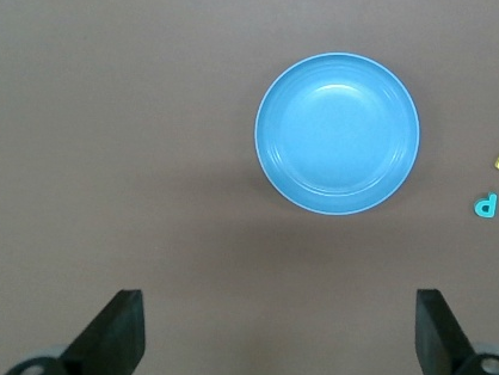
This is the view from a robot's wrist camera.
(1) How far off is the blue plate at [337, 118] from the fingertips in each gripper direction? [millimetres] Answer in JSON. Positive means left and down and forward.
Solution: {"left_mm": -43, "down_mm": -34, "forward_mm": 411}
